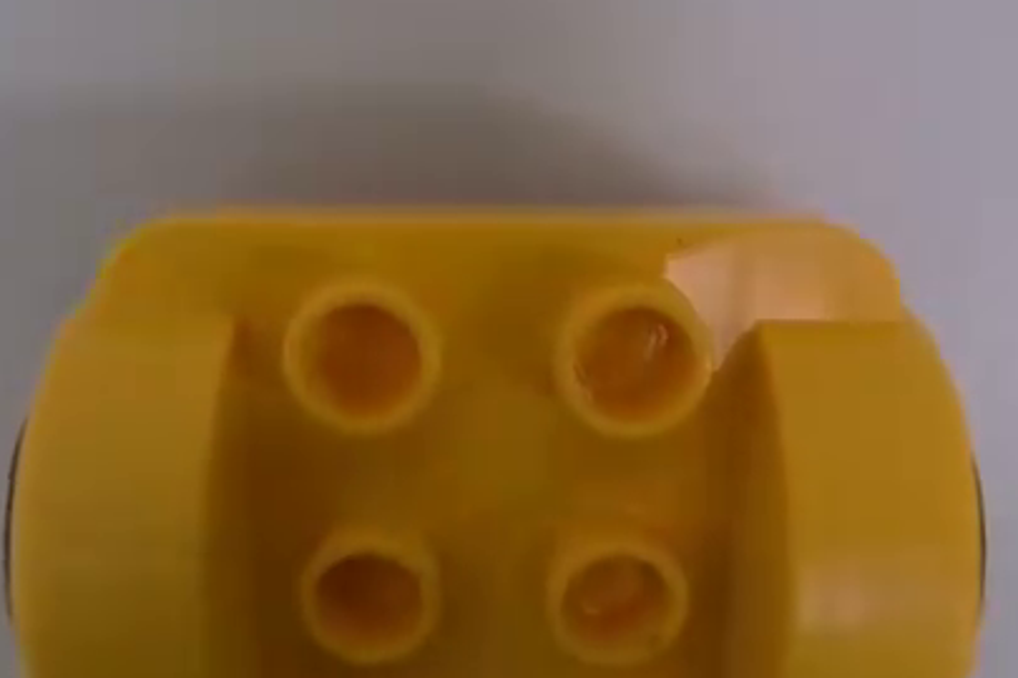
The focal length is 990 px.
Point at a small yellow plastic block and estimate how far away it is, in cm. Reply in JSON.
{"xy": [488, 566], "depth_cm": 6.6}
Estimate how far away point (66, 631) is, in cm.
6.1
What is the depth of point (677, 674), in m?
0.069
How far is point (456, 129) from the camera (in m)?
0.091
